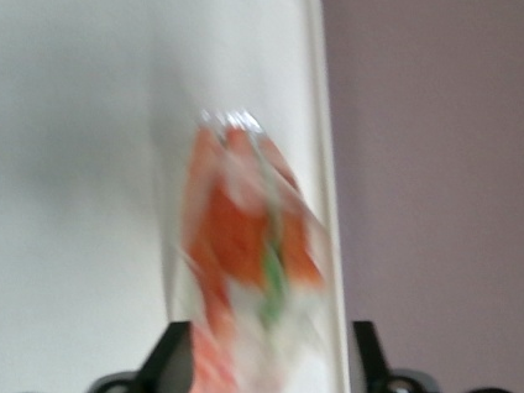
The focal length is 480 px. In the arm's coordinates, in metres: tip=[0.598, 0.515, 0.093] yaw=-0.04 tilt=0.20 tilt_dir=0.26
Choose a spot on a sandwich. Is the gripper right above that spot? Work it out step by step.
Sandwich: at (244, 251)
Going straight down, the gripper lands at: (262, 299)
Gap right in the image ≈ -0.007 m
Gap up in the image ≈ 0.021 m
Image right, in the arm's axes = (cos(yaw), sin(yaw)) = (cos(-0.04), sin(-0.04)) = (0.999, -0.040)
Image up, in the arm's axes = (-sin(yaw), cos(yaw)) = (0.040, 0.999)
Move = gap right × image right + gap up × image up = -0.007 × (0.999, -0.040) + 0.021 × (0.040, 0.999) = (-0.006, 0.021) m
Goal = tip + move = (0.598, 0.515) + (-0.006, 0.021) = (0.592, 0.536) m
Distance to move = √((-0.006)² + 0.021²) = 0.022 m
Lined up (within 0.02 m)? 0.022 ≥ 0.02, so no
